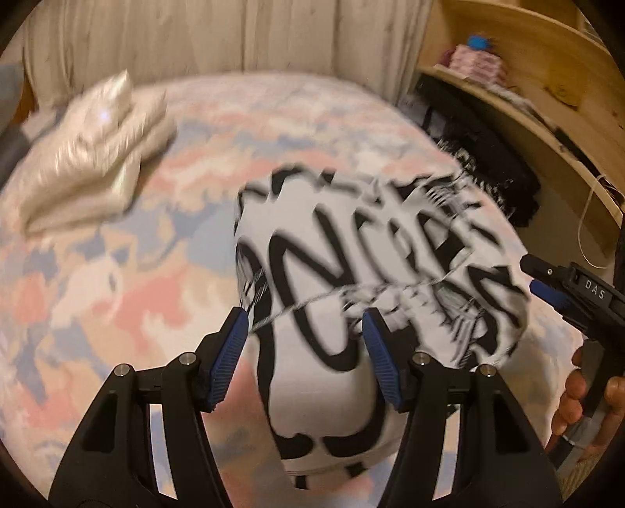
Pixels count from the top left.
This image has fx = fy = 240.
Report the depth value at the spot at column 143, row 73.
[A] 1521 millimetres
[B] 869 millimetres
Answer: [B] 869 millimetres
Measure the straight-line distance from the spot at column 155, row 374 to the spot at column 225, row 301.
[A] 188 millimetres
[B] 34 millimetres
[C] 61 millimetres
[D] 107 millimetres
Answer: [A] 188 millimetres
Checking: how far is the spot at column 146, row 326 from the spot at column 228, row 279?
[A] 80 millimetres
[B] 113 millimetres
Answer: [B] 113 millimetres
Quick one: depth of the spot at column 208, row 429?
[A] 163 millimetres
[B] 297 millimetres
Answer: [A] 163 millimetres
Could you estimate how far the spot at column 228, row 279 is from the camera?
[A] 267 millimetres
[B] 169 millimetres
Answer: [A] 267 millimetres
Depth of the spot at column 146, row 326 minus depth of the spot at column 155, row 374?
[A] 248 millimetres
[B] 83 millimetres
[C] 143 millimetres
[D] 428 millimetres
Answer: [C] 143 millimetres
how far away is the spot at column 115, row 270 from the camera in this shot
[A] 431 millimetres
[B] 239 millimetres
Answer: [B] 239 millimetres
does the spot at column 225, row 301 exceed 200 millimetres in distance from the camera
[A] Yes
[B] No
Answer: [A] Yes
